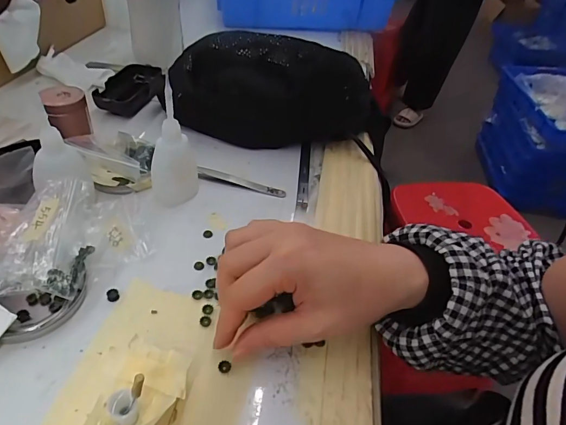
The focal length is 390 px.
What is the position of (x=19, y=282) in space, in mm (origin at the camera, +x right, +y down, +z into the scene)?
(-183, 48, 262)

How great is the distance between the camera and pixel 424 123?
2.30 meters

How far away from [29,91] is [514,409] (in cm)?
61.1

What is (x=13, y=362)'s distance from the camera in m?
0.24

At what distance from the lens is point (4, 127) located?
0.42 m

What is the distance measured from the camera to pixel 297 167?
42.9 centimetres

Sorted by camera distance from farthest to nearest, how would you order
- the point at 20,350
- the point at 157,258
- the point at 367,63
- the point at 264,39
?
1. the point at 367,63
2. the point at 264,39
3. the point at 157,258
4. the point at 20,350

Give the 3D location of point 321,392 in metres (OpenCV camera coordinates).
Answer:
(0.025, 0.117, 0.255)

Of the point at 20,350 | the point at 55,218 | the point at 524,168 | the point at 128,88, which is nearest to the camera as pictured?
the point at 20,350

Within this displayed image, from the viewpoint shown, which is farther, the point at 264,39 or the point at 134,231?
the point at 264,39

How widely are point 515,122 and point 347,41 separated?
1.26 meters

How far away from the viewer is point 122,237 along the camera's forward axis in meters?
0.33

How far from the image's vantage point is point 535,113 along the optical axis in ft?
5.34

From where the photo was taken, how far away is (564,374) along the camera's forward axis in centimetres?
23.4

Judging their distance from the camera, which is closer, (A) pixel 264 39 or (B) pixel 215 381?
(B) pixel 215 381

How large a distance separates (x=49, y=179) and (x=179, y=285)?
0.430 feet

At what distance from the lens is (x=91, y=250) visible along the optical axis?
30.1 centimetres

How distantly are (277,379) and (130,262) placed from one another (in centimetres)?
14.8

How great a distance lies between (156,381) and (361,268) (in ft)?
0.44

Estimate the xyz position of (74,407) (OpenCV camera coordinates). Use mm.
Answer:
(-126, 117, 228)

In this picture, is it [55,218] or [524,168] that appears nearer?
[55,218]

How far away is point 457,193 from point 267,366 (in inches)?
32.69

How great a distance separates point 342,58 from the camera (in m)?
0.42
